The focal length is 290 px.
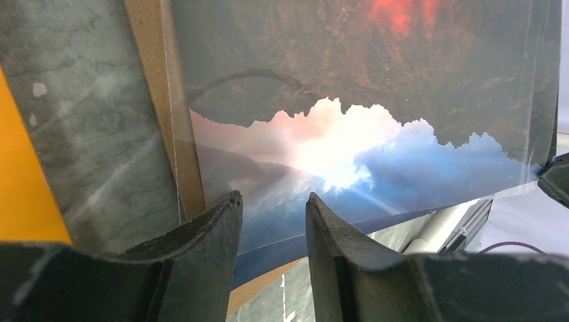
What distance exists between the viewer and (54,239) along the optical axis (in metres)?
0.090

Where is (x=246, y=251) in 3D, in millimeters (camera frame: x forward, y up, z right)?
(172, -52, -22)

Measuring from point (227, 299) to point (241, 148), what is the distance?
0.070 metres

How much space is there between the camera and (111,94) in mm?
105

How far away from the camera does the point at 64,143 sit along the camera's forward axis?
0.100 meters

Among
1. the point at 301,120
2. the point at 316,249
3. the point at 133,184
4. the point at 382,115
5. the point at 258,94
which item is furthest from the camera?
the point at 382,115

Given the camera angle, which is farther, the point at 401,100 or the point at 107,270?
the point at 401,100

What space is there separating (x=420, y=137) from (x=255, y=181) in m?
0.154

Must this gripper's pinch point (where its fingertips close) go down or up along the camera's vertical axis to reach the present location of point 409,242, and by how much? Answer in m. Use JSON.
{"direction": "down", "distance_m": 0.085}

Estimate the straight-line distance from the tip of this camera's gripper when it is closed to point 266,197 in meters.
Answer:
0.021

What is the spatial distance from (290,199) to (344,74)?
0.084m

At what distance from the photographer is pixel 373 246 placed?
8.0cm

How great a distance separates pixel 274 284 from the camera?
0.204 m

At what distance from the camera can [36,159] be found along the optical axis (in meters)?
0.081

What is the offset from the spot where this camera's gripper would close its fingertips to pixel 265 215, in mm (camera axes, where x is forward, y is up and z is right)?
(24, -14, -5)

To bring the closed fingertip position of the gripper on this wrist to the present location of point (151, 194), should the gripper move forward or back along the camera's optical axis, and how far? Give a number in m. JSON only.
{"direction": "back", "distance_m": 0.023}

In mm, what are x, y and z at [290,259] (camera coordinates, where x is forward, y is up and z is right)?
(197, -66, 4)

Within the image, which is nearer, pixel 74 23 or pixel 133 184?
pixel 74 23

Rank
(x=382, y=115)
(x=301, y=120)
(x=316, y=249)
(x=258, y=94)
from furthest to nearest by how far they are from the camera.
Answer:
(x=382, y=115)
(x=301, y=120)
(x=258, y=94)
(x=316, y=249)

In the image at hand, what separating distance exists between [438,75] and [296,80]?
0.149m

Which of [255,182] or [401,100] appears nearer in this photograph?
[255,182]

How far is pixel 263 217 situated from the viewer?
0.173 m

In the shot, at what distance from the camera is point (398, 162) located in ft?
0.761

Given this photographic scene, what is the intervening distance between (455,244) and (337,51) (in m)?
0.512

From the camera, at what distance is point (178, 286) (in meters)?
0.062

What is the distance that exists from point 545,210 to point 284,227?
71.5 cm

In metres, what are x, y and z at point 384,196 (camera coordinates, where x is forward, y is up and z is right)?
(0.233, -0.027, 0.081)
